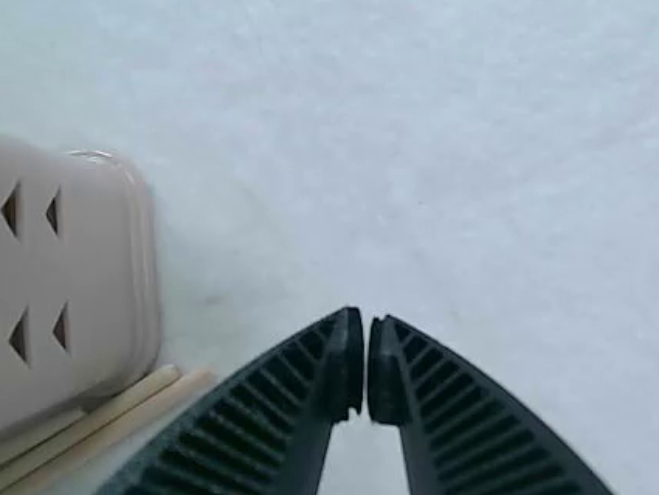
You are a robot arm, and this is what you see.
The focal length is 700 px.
Estimate how far from the lens pixel (554, 61) is. (in metres) approx. 0.196 m
what depth is pixel (608, 138) at
(in metres) approx. 0.193 m
Find the distance between pixel (625, 306) and the camera. (in metres) approx. 0.192 m
How far is pixel (504, 6) from where the picture was taken (metres)? approx. 0.198 m
How much distance separates the camera from pixel (600, 176) (metres)? approx. 0.193 m
What depth would a depth sensor at the camera report for pixel (326, 98) (metres)? approx. 0.207 m
How much distance separates the camera from pixel (382, 489) (metres)? approx. 0.204 m
